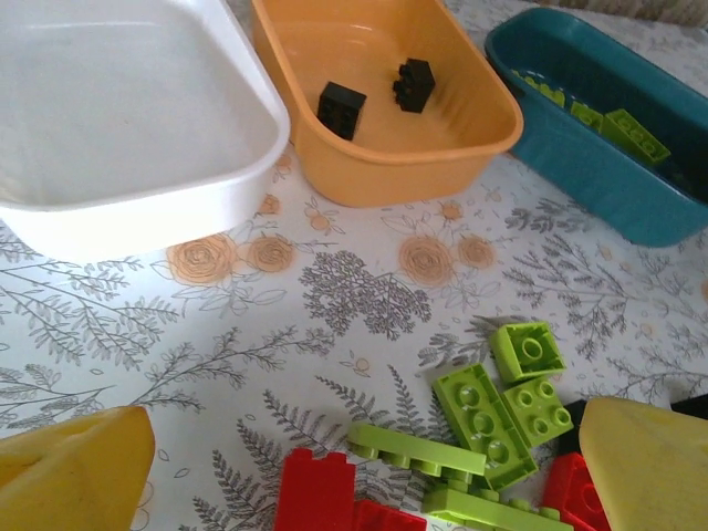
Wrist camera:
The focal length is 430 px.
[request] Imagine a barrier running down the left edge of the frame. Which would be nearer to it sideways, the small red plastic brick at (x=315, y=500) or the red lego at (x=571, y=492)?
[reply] the small red plastic brick
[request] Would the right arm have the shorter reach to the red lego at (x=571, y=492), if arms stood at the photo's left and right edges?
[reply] yes
